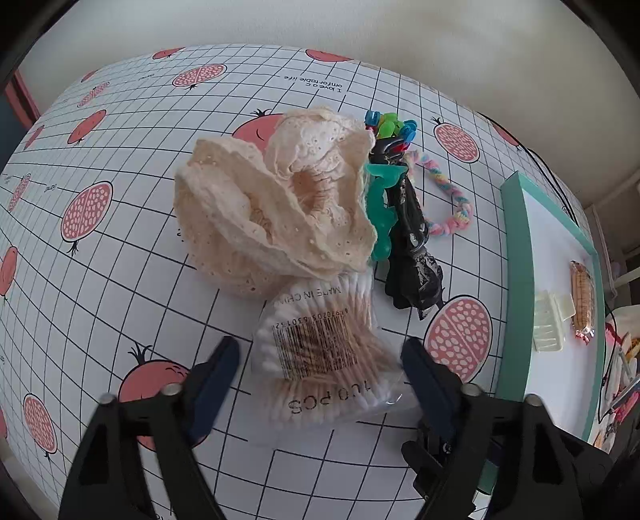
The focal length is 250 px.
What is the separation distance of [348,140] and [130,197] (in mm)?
171

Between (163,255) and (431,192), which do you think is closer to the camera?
(163,255)

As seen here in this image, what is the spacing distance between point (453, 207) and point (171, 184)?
0.230m

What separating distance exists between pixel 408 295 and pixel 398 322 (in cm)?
2.3

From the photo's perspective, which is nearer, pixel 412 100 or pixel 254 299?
pixel 254 299

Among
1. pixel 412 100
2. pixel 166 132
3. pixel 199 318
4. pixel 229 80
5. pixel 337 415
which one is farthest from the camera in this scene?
pixel 412 100

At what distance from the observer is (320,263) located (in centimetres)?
10.1

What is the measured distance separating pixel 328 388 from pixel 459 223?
0.481ft

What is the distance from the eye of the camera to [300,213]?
8.9cm

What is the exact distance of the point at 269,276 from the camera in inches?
4.47

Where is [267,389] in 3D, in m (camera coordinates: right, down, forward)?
(-0.023, 0.051, 0.100)

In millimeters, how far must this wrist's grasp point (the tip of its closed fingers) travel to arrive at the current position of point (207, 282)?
74

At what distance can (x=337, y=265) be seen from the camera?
10.5 centimetres

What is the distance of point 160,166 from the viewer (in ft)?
0.519

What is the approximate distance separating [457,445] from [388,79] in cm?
36.0

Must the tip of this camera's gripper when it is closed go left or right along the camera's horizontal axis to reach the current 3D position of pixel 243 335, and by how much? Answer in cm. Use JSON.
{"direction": "left", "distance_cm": 4.3}

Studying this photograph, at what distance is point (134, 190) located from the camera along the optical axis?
149mm

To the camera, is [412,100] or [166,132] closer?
[166,132]

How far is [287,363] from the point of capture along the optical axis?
0.099 m

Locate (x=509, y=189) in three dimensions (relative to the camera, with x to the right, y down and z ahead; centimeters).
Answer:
(19.7, -8.8, 18.6)

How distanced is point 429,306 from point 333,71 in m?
0.292

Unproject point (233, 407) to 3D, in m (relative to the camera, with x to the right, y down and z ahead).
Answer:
(-0.049, 0.075, 0.119)

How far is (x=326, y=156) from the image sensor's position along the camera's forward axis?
4.14 inches

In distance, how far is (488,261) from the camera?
172 millimetres

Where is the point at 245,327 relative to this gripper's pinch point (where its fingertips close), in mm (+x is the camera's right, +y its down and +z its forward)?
(-42, -5, 3)

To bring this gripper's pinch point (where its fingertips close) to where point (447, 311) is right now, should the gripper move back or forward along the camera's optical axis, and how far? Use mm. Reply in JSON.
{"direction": "forward", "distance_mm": 22}

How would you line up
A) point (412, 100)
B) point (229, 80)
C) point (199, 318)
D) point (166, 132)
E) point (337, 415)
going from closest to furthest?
point (337, 415) < point (199, 318) < point (166, 132) < point (229, 80) < point (412, 100)
